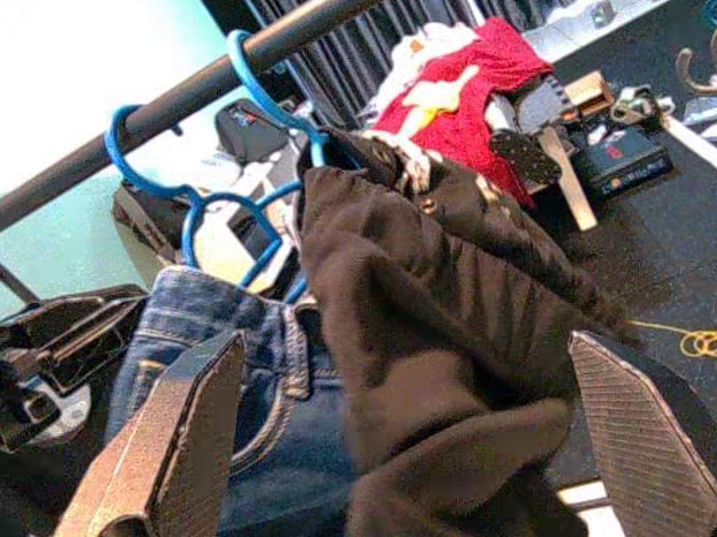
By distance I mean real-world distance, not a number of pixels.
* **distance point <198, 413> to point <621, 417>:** 0.07 meters
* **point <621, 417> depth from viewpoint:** 0.09 meters
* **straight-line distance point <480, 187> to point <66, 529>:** 0.29 meters
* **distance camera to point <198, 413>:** 0.08 meters
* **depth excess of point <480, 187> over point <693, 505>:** 0.25 meters
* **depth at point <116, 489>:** 0.07 meters
